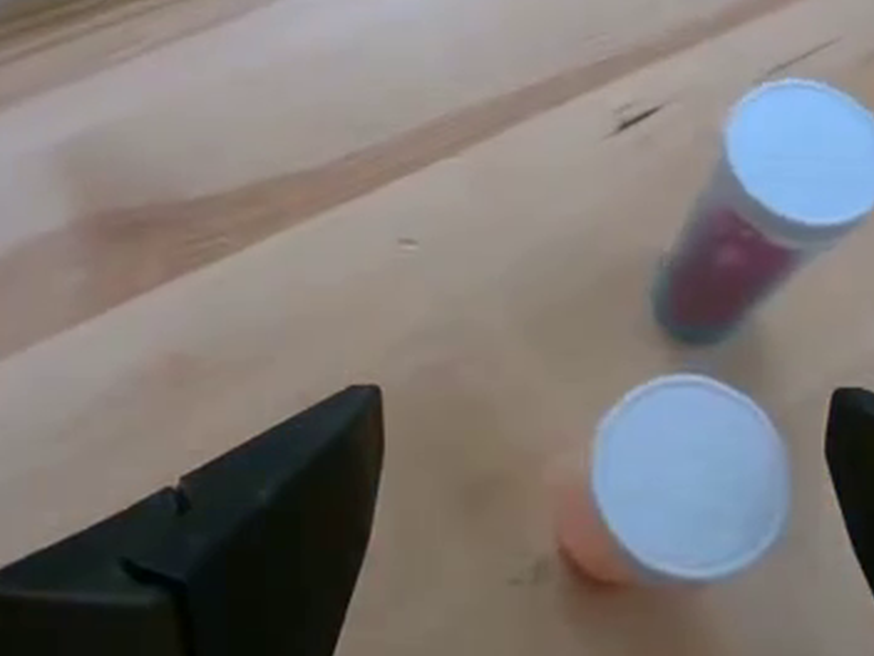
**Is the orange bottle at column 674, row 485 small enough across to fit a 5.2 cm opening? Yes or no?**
yes

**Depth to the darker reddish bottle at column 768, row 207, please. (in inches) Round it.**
That's 5 in.

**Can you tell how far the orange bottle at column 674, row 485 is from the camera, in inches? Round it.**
Approximately 4 in.

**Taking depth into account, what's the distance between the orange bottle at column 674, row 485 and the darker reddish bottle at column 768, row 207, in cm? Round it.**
Close to 4 cm.

